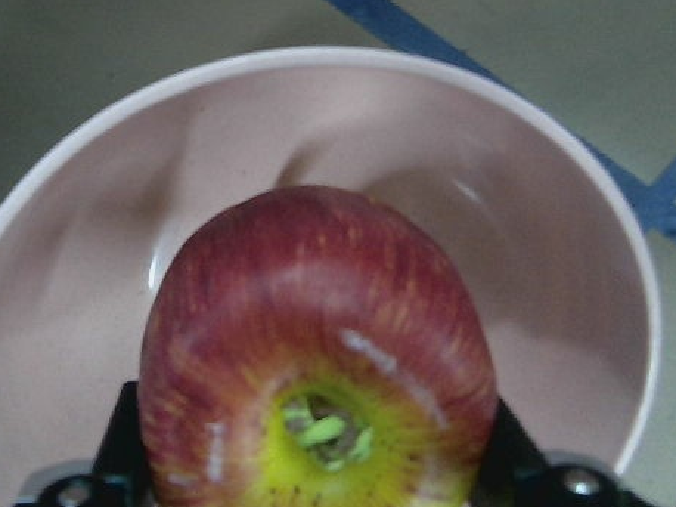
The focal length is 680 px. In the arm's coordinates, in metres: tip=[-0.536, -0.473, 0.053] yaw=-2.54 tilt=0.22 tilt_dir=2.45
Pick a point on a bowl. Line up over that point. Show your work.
Bowl: pixel (537, 229)
Going straight down, the gripper lands at: (278, 296)
Error right in the picture ~ 0.066 m
Error up in the picture ~ 0.032 m
Picture right, in the arm's axes = (cos(yaw), sin(yaw)) = (cos(-2.54), sin(-2.54)) = (-0.824, -0.566)
Picture up, in the arm's axes = (-sin(yaw), cos(yaw)) = (0.566, -0.824)
Move = error right * picture right + error up * picture up = 0.066 * (-0.824, -0.566) + 0.032 * (0.566, -0.824) = (-0.036, -0.064) m
Goal = tip + move = (-0.536, -0.473) + (-0.036, -0.064) = (-0.572, -0.537) m
Distance to move = sqrt((-0.036)**2 + (-0.064)**2) = 0.073 m
Lined up already (within 0.02 m)? 0.073 >= 0.02, so no
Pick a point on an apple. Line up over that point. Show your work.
Apple: pixel (319, 370)
Going straight down, the gripper lands at: (278, 296)
Error right in the picture ~ -0.001 m
Error up in the picture ~ 0.030 m, after correcting for the viewing angle (in raw pixels, the point is below the landing spot)
Picture right, in the arm's axes = (cos(yaw), sin(yaw)) = (cos(-2.54), sin(-2.54)) = (-0.824, -0.566)
Picture up, in the arm's axes = (-sin(yaw), cos(yaw)) = (0.566, -0.824)
Move = error right * picture right + error up * picture up = -0.001 * (-0.824, -0.566) + 0.030 * (0.566, -0.824) = (0.018, -0.024) m
Goal = tip + move = (-0.536, -0.473) + (0.018, -0.024) = (-0.518, -0.497) m
Distance to move = sqrt(0.018**2 + (-0.024)**2) = 0.030 m
Lined up already (within 0.02 m)? 0.030 >= 0.02, so no
